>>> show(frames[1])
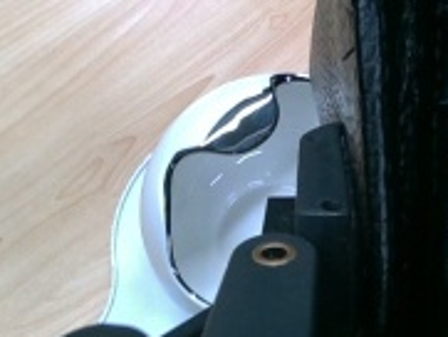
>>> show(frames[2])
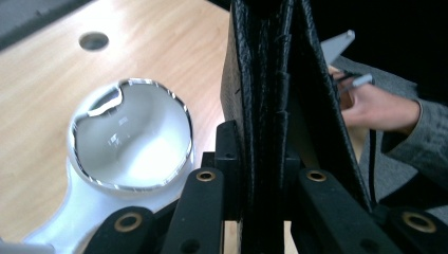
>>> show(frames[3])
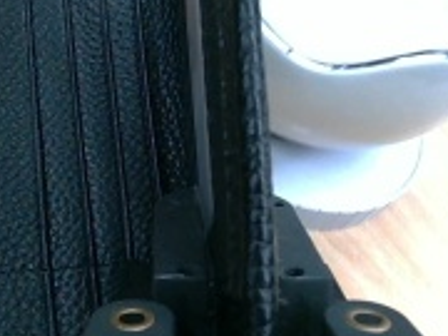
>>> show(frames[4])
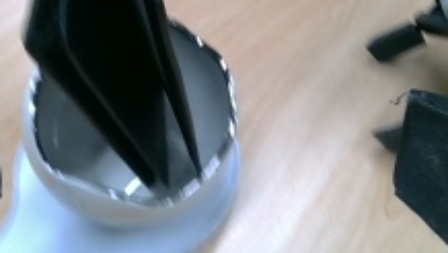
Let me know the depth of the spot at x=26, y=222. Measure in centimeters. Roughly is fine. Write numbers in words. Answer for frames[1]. thirty-five centimetres
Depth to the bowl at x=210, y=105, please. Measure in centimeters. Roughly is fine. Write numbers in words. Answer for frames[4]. thirty centimetres
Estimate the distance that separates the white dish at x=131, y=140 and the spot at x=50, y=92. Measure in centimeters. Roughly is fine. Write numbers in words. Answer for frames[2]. sixteen centimetres
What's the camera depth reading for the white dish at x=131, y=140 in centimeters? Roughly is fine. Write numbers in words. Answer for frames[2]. thirty-two centimetres
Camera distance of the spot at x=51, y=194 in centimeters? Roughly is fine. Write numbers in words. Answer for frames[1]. thirty-six centimetres
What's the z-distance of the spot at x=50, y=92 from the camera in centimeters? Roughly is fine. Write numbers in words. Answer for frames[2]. thirty-six centimetres
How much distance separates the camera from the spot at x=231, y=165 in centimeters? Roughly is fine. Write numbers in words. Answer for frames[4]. thirty-three centimetres
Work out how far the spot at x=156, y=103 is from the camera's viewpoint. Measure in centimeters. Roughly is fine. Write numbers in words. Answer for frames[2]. twenty-nine centimetres
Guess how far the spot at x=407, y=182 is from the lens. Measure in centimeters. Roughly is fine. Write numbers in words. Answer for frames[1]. eight centimetres
